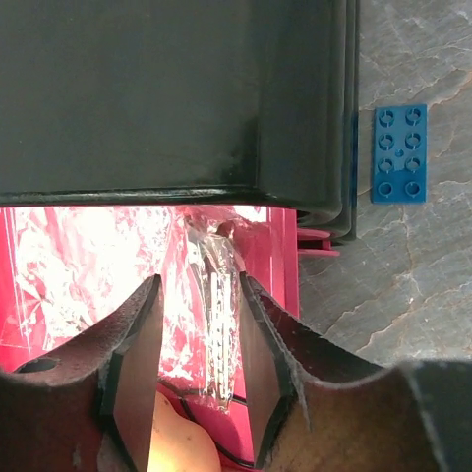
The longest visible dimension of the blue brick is 6.3 cm.
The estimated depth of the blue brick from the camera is 27.3 cm.
